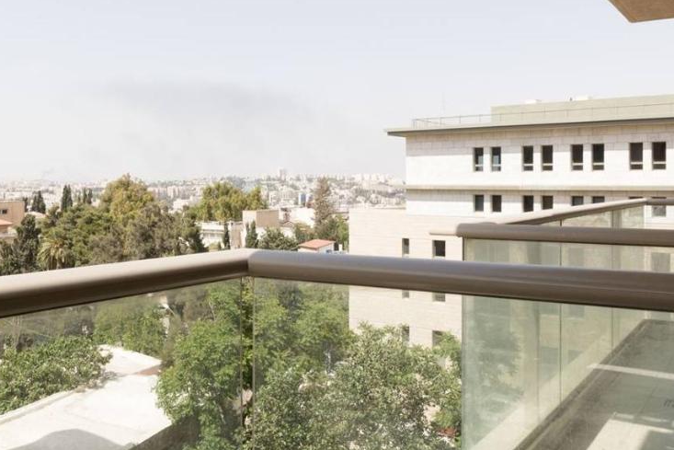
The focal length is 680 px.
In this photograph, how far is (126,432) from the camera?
1.36 metres

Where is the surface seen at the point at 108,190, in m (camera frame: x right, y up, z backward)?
(-16.65, 2.52, -49.81)

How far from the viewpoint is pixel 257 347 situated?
165 centimetres

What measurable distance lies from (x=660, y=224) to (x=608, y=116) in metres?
23.3

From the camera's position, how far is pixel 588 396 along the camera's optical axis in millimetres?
2022

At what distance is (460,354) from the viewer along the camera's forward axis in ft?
6.12

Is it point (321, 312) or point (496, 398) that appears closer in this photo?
point (321, 312)

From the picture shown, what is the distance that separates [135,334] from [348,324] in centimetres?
45

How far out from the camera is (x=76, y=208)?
160 ft

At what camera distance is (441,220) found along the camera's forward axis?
29036 mm

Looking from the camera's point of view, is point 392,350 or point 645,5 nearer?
point 392,350

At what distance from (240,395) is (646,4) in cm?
562

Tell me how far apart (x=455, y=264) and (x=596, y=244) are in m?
1.46

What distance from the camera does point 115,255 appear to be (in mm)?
45656

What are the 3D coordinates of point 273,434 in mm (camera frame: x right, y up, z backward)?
(-149, -490, -1640)

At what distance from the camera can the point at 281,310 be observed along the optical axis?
1590 mm

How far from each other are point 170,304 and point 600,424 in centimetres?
120

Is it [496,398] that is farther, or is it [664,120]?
[664,120]

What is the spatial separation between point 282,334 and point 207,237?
175ft

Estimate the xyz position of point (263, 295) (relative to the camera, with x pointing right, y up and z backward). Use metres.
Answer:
(-0.17, -0.16, -1.62)

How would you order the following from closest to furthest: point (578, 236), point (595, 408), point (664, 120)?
point (595, 408) → point (578, 236) → point (664, 120)

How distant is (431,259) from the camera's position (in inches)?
55.4

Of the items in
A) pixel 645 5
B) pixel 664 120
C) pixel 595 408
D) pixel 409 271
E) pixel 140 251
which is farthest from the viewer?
pixel 140 251
